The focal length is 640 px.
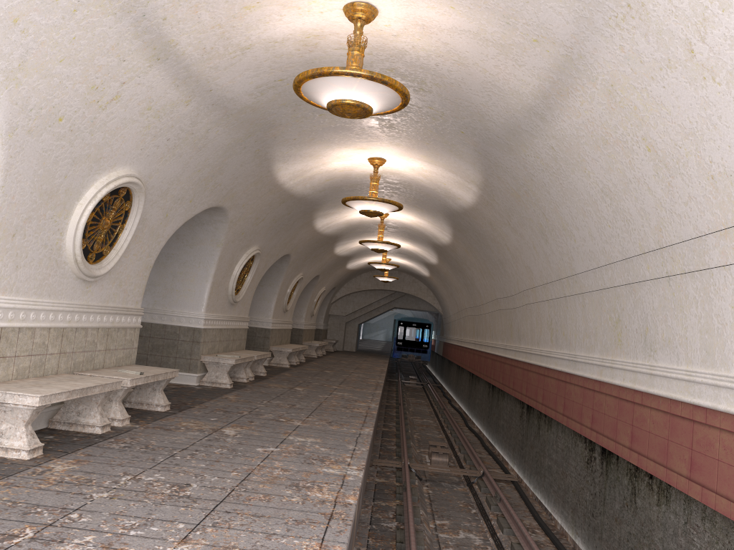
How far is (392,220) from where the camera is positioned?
15912 millimetres

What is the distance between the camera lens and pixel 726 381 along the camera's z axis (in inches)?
170

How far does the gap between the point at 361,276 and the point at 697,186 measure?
2524 cm

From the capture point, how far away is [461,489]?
10209mm

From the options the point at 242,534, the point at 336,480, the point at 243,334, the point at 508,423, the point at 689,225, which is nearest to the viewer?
the point at 242,534

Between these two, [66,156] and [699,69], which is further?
[66,156]

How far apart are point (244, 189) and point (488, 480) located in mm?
5871

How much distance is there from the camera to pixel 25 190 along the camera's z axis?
523 centimetres

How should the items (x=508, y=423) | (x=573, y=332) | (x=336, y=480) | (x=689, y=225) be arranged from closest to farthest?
(x=689, y=225)
(x=336, y=480)
(x=573, y=332)
(x=508, y=423)

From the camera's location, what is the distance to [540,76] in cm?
542

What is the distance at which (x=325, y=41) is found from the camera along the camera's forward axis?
6.11 metres

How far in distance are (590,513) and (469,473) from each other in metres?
3.43

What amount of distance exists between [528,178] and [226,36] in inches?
152

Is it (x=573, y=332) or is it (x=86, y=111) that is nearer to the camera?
(x=86, y=111)

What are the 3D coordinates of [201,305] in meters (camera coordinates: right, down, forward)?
(-2.84, 0.52, 10.94)

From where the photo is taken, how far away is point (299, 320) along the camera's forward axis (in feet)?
75.1

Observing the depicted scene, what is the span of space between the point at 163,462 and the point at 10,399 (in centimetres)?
127

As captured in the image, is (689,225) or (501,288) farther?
(501,288)

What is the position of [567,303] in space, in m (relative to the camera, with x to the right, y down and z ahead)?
(2.63, 0.37, 8.34)

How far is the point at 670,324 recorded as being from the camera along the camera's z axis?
525 cm

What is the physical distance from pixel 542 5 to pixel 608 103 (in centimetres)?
95

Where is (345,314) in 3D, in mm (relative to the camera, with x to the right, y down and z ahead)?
(-1042, 1861, 30284)

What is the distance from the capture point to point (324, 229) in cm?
1576
